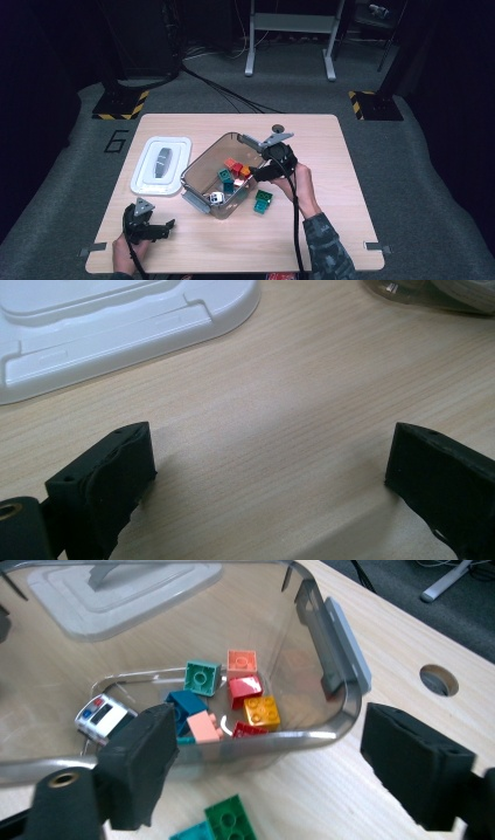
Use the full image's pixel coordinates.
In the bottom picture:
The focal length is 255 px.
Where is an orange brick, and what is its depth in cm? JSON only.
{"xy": [262, 712], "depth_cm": 25.5}
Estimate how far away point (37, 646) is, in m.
0.288
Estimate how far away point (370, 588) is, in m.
1.405
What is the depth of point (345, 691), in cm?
14.9
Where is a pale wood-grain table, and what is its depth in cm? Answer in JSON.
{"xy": [409, 665], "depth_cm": 33.4}
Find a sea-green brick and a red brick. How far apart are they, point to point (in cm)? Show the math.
Sea-green brick: at (202, 678), depth: about 27.1 cm
Red brick: at (245, 688), depth: about 25.4 cm
Difference in the image plane: about 4.8 cm
Depth difference = 27.1 - 25.4 = 1.7 cm
Total distance = sqrt(difference in the image plane^2 + depth difference^2) = sqrt(4.8^2 + 1.7^2) = 5.1 cm
